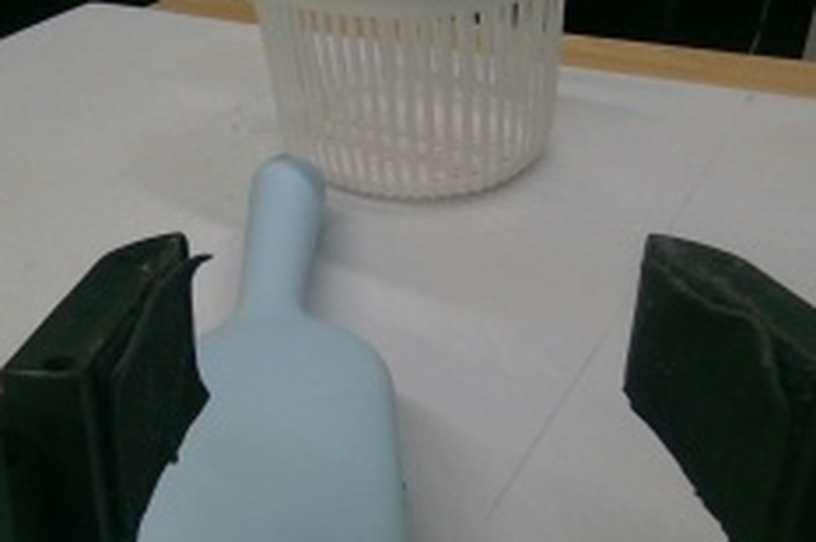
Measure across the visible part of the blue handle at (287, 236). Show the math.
Real size ≈ 2.3 cm
Edges: (250, 232), (316, 240)
Size in pixels = √((316 − 250)² + (240 − 232)²) = 66 px
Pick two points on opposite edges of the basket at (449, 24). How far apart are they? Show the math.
Real size ≈ 12.0 cm
Edges: (260, 24), (562, 24)
Size in pixels = 562 − 260 = 302 px
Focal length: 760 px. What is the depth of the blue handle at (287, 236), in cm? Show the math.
Distance = focal length × real size ÷ size in pixels = 760 × 2.3 ÷ 66 = 26.5 cm
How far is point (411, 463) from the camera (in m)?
0.21
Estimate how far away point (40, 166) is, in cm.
38.8
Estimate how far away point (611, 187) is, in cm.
31.5
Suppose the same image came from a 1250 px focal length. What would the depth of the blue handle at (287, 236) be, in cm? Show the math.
Distance = focal length × real size ÷ size in pixels = 1250 × 2.3 ÷ 66 = 43.6 cm
